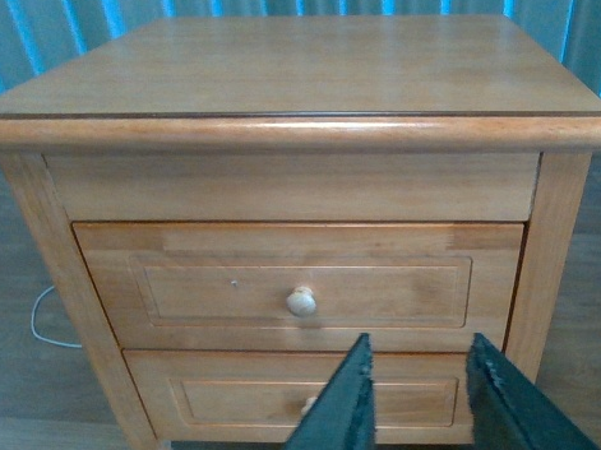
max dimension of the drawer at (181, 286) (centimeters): 36.7
